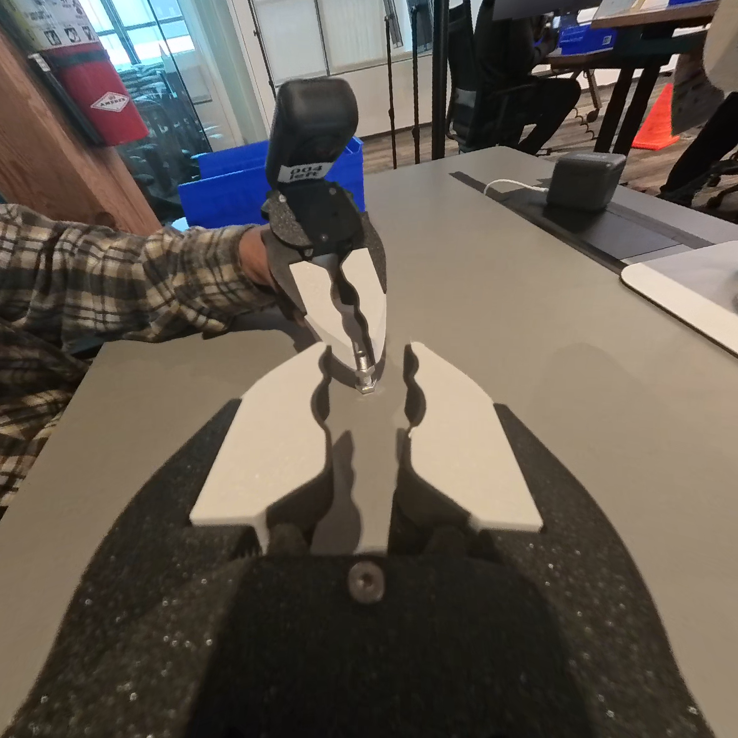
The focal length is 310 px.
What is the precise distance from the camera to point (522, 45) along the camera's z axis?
173.7 cm

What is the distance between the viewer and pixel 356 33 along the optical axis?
12.328 ft

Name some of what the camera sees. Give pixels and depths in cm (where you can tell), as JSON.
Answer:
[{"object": "white cable", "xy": [517, 182]}, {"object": "grey table", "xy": [519, 339], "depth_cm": 28.4}, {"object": "steel bolt", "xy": [360, 365], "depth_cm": 24.4}]

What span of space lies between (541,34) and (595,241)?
2341 mm

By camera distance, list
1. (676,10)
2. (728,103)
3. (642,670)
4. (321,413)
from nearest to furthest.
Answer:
1. (642,670)
2. (321,413)
3. (676,10)
4. (728,103)

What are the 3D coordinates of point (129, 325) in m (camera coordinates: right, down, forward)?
(-0.280, -0.051, 0.362)

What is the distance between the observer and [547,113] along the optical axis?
199.9 cm

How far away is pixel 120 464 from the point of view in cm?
24.9

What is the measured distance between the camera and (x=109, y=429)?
0.277m

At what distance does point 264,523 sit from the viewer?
0.203 ft

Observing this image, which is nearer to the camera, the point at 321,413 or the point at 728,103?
the point at 321,413

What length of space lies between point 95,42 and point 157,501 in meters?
0.881

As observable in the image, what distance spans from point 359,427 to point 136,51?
5.206m

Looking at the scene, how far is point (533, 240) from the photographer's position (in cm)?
40.3

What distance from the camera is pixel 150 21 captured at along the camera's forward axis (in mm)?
3191

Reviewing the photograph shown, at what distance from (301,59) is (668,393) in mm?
5324

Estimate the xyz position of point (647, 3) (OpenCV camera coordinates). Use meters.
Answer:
(1.930, -2.535, 2.149)

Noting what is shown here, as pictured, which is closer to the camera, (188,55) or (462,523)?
(462,523)
